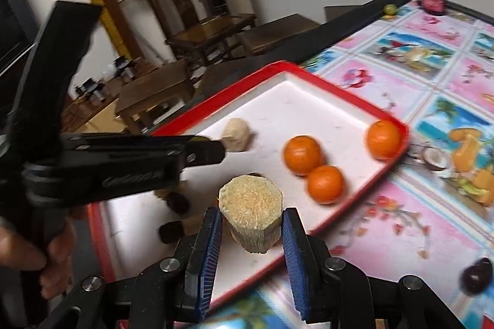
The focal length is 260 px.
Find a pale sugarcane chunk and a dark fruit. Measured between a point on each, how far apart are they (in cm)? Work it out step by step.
Pale sugarcane chunk: at (251, 203), depth ≈ 12.0 cm
Dark fruit: at (177, 201), depth ≈ 23.6 cm
Gap in the image plane ≈ 7.2 cm
Depth gap = 23.6 − 12.0 = 11.6 cm
Straight-line distance = √(gap in the image plane² + depth gap²) = √(7.2² + 11.6²) = 13.7 cm
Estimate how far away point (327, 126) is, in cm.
27.8
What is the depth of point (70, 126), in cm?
144.9
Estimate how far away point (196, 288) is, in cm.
7.2
